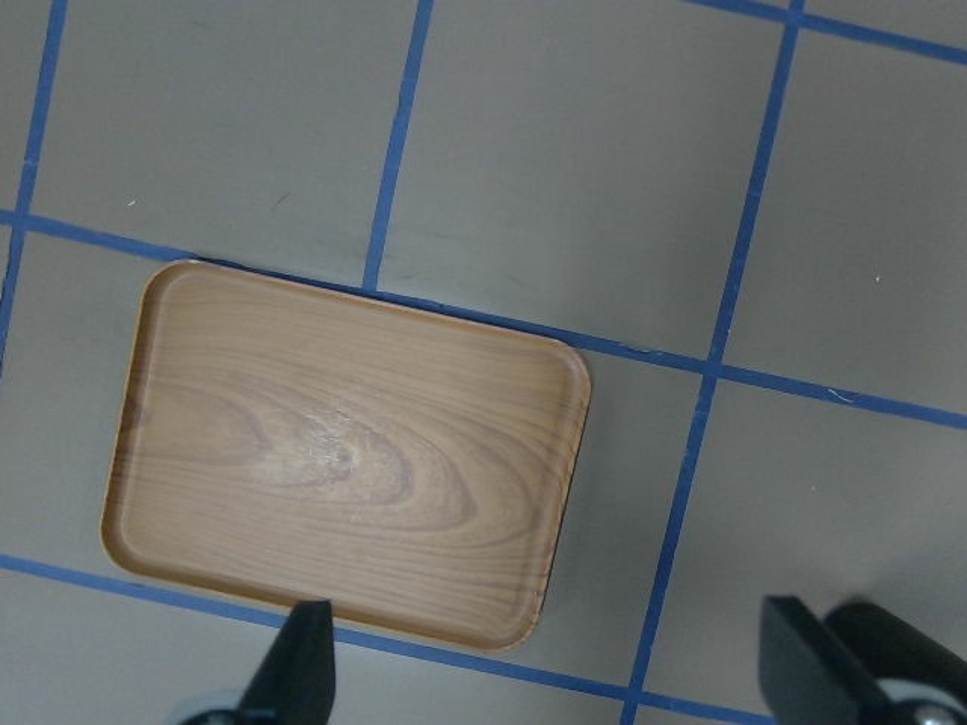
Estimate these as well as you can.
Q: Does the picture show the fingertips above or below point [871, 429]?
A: below
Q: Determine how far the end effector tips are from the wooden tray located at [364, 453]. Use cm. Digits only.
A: 34.5
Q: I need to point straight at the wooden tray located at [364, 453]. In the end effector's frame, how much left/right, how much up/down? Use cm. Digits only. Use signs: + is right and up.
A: (-10.1, -4.2)
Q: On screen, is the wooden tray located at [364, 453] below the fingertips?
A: no
